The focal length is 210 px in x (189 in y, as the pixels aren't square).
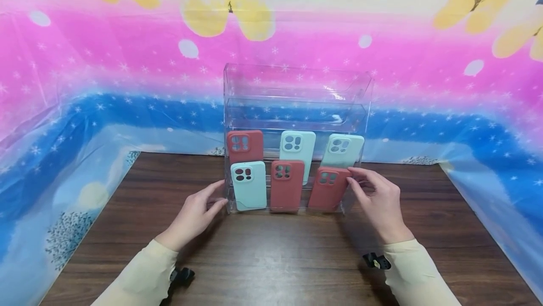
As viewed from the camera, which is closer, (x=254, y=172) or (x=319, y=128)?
(x=254, y=172)

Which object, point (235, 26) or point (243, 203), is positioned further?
point (243, 203)

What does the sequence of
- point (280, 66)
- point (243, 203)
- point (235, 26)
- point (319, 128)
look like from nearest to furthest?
1. point (235, 26)
2. point (280, 66)
3. point (243, 203)
4. point (319, 128)

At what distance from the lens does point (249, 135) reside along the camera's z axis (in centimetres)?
44.5

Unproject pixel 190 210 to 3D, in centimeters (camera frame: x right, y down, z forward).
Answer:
(-16.5, 12.0, 41.1)

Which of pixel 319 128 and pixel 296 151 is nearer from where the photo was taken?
pixel 296 151

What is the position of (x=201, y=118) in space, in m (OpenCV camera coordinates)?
(-0.197, -0.106, 0.567)

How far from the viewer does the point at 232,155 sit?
46.3cm

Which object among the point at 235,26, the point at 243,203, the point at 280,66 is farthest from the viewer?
the point at 243,203

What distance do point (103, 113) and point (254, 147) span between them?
0.422 metres

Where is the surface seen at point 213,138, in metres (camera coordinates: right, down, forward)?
(-0.181, -0.053, 0.621)

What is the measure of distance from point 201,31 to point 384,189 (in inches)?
18.85

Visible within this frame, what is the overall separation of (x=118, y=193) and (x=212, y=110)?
34.9 centimetres

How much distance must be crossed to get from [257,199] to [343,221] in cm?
23.6

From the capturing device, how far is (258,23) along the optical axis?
1.303ft

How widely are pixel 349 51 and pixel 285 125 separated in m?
0.243

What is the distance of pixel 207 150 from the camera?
0.658 meters

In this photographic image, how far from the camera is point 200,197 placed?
1.407 feet

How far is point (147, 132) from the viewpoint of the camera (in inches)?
23.87

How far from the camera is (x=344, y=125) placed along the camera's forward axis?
0.602 meters

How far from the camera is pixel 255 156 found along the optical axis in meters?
0.471

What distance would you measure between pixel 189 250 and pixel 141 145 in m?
0.384

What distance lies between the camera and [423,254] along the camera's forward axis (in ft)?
1.182
